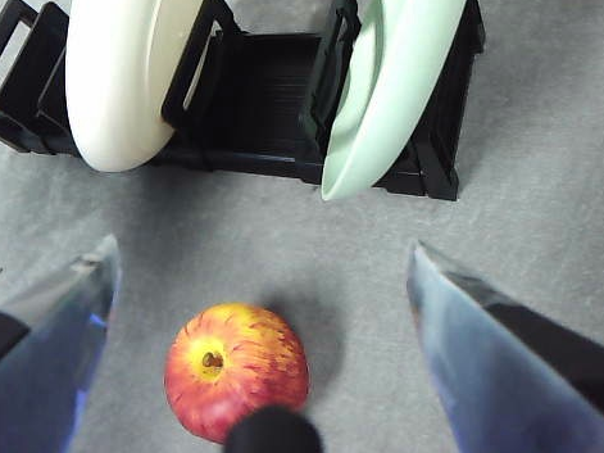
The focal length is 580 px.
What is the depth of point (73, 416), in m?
0.108
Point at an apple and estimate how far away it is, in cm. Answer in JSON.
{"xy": [234, 367], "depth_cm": 28.6}
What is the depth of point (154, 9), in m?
0.319
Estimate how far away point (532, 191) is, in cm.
32.8
